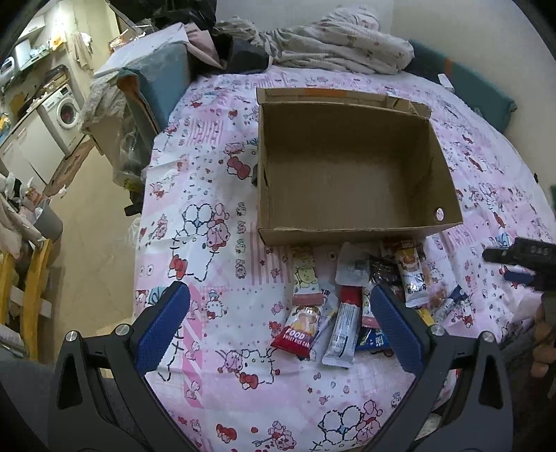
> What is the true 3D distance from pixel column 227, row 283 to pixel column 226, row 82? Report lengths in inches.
29 inches
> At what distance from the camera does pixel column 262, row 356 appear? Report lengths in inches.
9 inches
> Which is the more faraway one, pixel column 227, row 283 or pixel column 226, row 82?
Pixel column 226, row 82
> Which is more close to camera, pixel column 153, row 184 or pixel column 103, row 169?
Pixel column 153, row 184
